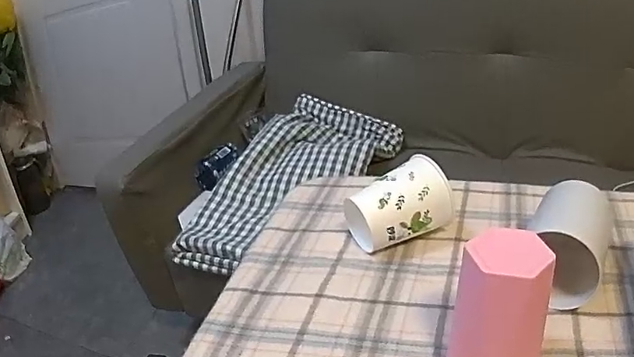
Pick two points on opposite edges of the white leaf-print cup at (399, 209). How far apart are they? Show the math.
True size ≈ 6.1 cm
Edges: (385, 174), (412, 238)
Apparent size = √((412 − 385)² + (238 − 174)²) = 69 px
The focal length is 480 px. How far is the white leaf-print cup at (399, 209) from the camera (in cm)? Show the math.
Distance = focal length × true size ÷ apparent size = 480 × 6.1 ÷ 69 = 42.4 cm
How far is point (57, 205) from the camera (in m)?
1.65
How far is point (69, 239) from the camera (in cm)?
143.0
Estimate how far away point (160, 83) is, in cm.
137.4
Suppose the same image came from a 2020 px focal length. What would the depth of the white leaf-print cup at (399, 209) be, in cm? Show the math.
Distance = focal length × true size ÷ apparent size = 2020 × 6.1 ÷ 69 = 178.6 cm
